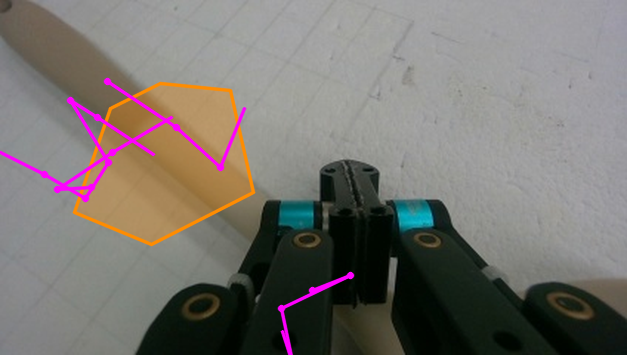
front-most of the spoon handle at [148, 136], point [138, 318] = point [138, 318]
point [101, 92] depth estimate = 132 mm
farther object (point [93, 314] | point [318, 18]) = point [318, 18]
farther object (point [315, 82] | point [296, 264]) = point [315, 82]
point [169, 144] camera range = 120 mm
